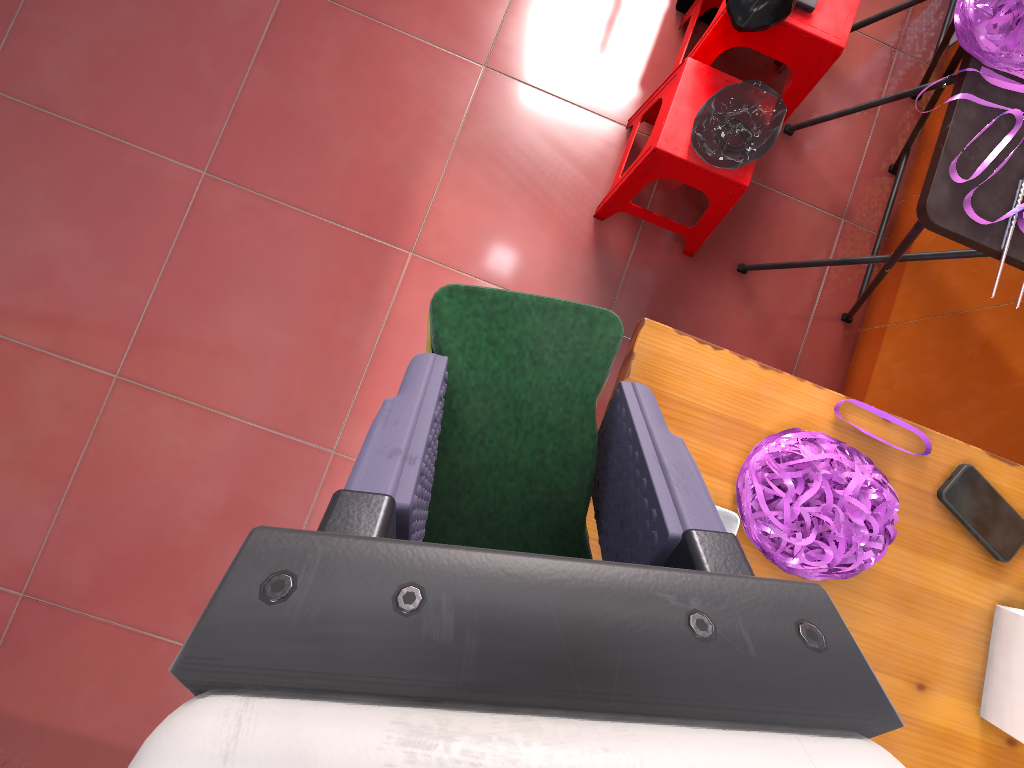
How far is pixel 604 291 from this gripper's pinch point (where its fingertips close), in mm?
1140

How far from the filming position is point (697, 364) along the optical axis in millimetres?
600

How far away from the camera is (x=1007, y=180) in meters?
0.64

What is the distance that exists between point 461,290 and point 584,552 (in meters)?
0.09

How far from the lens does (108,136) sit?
1.10 metres

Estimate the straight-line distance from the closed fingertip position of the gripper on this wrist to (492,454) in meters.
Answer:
0.02

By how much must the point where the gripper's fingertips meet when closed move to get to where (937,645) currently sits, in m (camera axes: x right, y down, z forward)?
(0.645, 0.389, 0.485)

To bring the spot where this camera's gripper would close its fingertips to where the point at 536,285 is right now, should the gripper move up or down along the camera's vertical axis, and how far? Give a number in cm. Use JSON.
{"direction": "up", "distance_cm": 29.9}

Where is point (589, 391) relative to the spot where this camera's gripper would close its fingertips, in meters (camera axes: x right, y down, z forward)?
(0.019, -0.008, -0.011)

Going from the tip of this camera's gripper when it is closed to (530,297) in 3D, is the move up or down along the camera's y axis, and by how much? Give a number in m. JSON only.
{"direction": "up", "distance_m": 0.036}

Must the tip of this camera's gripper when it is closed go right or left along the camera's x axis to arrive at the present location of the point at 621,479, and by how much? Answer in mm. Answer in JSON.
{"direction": "right", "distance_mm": 25}

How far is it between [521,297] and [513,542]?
73 millimetres

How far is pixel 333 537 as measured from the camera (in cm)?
6.2

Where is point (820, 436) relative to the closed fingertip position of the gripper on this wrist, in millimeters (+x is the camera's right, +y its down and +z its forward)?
(448, 67, 460)

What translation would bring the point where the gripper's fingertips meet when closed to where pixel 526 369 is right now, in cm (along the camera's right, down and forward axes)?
(0.0, -1.4, -0.9)

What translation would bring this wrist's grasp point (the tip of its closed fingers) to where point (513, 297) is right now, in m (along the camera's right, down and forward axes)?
(-0.004, -0.036, -0.009)

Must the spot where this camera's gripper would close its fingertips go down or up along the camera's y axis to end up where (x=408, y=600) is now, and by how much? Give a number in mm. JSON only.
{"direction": "down", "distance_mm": 20}

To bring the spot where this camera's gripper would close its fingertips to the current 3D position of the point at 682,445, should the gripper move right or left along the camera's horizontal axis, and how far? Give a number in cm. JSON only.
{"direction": "right", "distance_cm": 3.9}

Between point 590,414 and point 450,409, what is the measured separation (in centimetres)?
4.1

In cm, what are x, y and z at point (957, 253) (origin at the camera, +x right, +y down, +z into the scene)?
(95.8, -28.1, 86.8)
